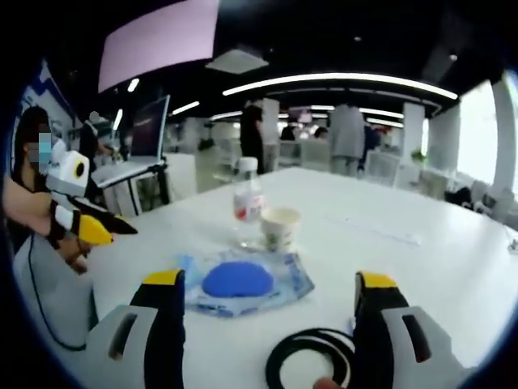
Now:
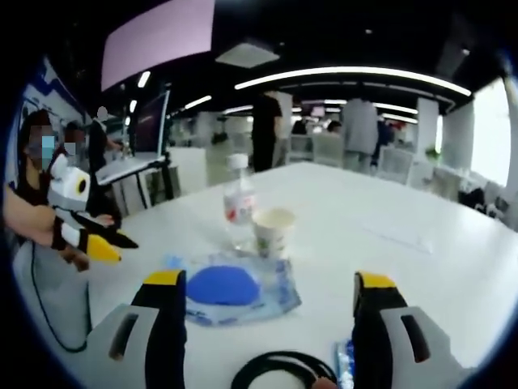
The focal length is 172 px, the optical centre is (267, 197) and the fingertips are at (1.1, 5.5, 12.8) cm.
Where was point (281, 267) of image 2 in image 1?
[289, 260]
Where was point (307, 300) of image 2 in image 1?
[318, 285]
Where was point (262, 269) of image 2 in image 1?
[273, 262]
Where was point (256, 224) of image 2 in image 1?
[265, 222]
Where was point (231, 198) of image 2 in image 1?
[241, 197]
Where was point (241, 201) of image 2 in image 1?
[251, 200]
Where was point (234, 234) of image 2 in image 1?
[241, 232]
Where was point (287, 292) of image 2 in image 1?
[300, 280]
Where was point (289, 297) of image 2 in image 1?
[302, 284]
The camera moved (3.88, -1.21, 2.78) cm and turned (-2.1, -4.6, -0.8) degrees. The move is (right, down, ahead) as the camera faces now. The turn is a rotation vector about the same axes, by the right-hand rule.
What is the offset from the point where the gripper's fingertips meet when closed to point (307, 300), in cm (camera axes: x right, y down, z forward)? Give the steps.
In image 1: (318, 285)
Lens distortion: noticeable, but triangulation still works here
Without the rotation = (318, 285) rotated by (2.1, 4.6, 0.8) degrees = (331, 280)
Parallax in x = 331 - 307 = 24 px
Pixels from centre = 331 - 267 = 64 px
Depth = (focal length · move right - pixels from centre · move ahead) / parallax = (172 · 3.88 - 64 · 2.78) / 24 = (667.36 - 177.92) / 24 = 489.44 / 24 = 20.4 cm
Right of the camera ≈ 5.6 cm
Down from the camera ≈ 14.3 cm
From the fingertips = (right, down, depth) - fingertips = (5.6, 14.3, 20.4) - (1.1, 5.5, 12.8) = (4.5, 8.8, 7.6) cm
Between the fingers? no
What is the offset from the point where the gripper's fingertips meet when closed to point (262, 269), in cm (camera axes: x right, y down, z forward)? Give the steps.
In image 1: (273, 262)
Lens distortion: small
Without the rotation = (273, 262) rotated by (2.1, 4.6, 0.8) degrees = (286, 255)
Parallax in x = 286 - 262 = 24 px
Pixels from centre = 286 - 267 = 19 px
Depth = (focal length · move right - pixels from centre · move ahead) / parallax = (172 · 3.88 - 19 · 2.78) / 24 = (667.36 - 52.82) / 24 = 614.54 / 24 = 25.6 cm
Right of the camera ≈ -0.7 cm
Down from the camera ≈ 11.4 cm
From the fingertips = (right, down, depth) - fingertips = (-0.7, 11.4, 25.6) - (1.1, 5.5, 12.8) = (-1.8, 5.9, 12.8) cm
Between the fingers? no
